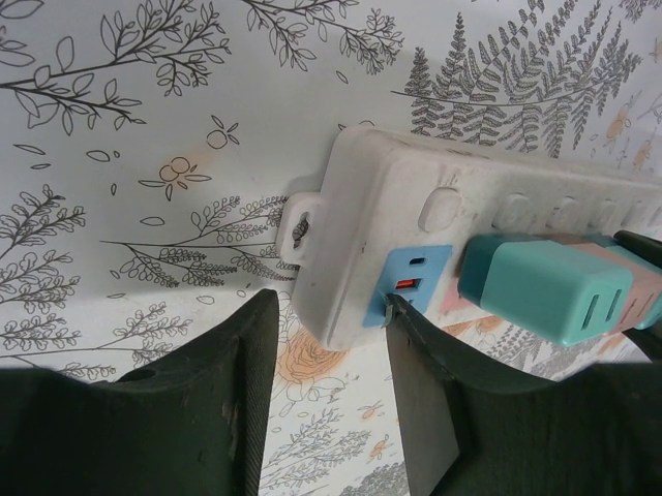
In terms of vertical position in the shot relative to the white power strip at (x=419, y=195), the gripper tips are further down.
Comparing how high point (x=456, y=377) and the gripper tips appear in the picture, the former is lower.
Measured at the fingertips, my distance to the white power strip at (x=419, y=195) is 0.050 metres.
